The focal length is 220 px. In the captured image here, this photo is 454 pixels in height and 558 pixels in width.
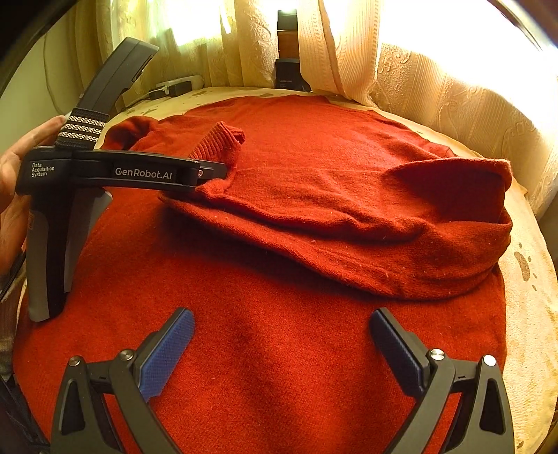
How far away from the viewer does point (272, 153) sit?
0.209 m

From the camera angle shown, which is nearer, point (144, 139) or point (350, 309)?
point (350, 309)

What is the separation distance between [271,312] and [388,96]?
48.5cm

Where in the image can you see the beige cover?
(530, 280)

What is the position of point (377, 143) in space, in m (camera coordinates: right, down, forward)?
(0.122, -0.132, 0.234)

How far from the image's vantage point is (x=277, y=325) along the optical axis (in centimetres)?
10.7

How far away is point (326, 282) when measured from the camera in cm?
12.1

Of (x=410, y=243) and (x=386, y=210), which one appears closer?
(x=410, y=243)

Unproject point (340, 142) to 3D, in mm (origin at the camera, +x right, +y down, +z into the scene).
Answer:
(69, -123, 227)

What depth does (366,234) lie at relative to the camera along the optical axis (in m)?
0.126

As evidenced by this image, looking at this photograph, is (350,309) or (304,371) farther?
(350,309)

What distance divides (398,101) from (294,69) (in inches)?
9.59

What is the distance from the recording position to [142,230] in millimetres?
148

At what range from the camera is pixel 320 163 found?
19.8 centimetres

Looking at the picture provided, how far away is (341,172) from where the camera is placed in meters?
0.178

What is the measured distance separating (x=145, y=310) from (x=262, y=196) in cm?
11.7

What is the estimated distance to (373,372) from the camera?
9.0cm
